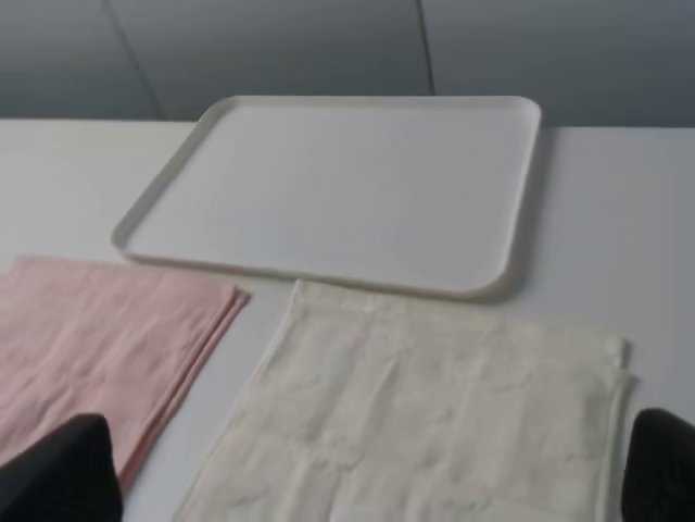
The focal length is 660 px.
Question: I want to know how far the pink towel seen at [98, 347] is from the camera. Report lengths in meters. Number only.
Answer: 0.534

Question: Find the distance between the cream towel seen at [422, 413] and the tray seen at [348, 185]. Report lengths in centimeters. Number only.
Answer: 26.7

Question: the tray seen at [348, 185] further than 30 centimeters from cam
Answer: yes

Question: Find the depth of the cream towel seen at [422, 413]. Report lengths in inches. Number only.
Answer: 17.5

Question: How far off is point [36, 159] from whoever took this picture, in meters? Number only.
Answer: 0.759

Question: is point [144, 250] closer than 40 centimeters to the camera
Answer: no

